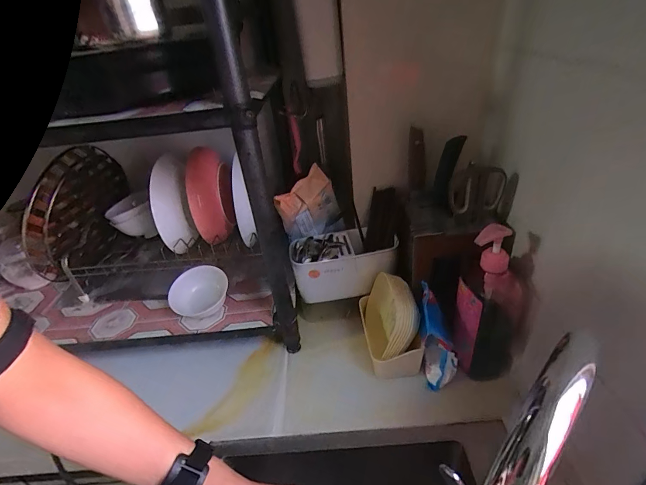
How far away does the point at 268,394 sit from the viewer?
0.595 meters

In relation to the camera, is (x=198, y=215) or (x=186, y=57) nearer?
(x=186, y=57)

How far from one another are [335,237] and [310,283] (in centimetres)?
11.0

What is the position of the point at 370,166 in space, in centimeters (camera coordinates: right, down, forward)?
(17.8, -28.2, 128.4)

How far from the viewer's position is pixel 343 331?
712 millimetres

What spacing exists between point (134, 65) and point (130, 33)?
37 millimetres

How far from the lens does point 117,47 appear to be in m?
0.440

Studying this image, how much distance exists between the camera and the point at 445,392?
1.858 ft

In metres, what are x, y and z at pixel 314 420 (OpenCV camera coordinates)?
(-0.014, 0.281, 0.545)

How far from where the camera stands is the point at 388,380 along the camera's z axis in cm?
59.3

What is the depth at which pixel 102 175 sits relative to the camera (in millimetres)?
814

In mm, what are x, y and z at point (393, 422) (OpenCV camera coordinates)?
(109, 278, 535)

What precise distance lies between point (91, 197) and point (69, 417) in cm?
64.9

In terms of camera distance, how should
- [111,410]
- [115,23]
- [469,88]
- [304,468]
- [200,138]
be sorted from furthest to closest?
[469,88]
[200,138]
[304,468]
[115,23]
[111,410]

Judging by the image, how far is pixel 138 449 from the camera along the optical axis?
33.8 cm

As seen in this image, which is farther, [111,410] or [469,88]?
[469,88]

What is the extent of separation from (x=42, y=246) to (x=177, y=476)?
55.8 cm

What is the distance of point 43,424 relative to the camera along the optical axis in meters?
0.316

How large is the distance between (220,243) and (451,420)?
1.756ft

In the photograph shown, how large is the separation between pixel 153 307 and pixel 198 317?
0.399 feet

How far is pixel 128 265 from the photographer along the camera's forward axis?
0.706m

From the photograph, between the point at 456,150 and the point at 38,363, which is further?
the point at 456,150

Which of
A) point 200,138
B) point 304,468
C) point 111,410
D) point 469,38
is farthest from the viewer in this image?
point 200,138
